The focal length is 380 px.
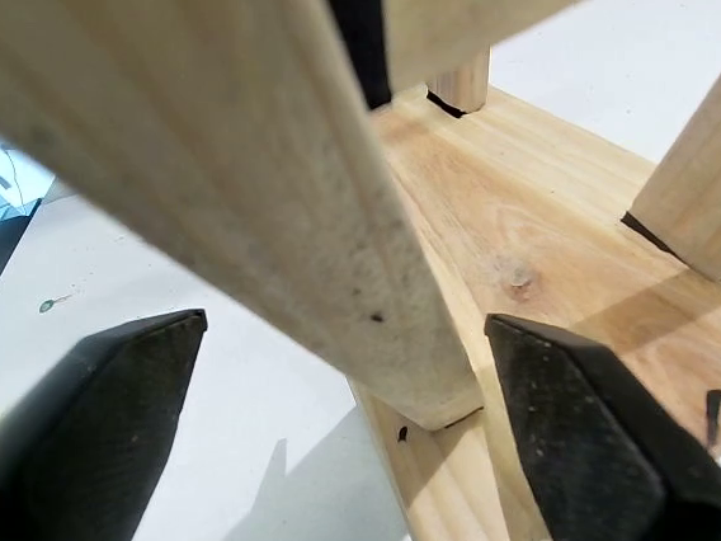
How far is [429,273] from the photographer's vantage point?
0.212 ft

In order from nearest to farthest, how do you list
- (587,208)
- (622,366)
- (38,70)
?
(38,70)
(622,366)
(587,208)

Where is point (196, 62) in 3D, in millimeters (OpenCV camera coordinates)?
(-14, -18, 34)

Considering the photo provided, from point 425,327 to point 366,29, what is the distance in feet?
0.159

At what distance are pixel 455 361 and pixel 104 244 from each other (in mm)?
281

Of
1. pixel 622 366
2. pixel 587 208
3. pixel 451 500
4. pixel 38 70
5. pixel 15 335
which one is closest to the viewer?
pixel 38 70

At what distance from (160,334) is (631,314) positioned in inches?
5.65

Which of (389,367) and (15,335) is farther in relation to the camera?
(15,335)

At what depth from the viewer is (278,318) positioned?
0.061 m

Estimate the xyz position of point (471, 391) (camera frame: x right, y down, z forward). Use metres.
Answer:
(0.031, 0.034, 0.108)

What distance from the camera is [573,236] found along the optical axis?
0.535 ft

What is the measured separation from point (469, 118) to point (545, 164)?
0.243ft

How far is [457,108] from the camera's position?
264 mm

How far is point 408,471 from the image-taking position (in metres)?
0.114

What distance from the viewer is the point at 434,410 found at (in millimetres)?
105

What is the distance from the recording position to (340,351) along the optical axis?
0.233 ft

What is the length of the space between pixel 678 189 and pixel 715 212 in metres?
0.015

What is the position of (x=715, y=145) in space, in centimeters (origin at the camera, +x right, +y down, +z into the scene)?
(11.2, -3.9, 12.7)

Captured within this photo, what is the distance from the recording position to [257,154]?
0.135 ft

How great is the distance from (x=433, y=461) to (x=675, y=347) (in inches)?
3.28

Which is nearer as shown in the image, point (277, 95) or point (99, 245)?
point (277, 95)

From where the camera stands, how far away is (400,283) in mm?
62
